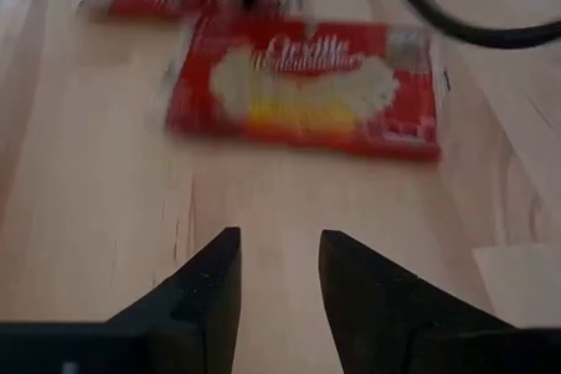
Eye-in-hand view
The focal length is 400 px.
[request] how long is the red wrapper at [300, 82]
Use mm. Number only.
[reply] 165
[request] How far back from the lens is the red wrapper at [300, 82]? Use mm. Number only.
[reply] 254
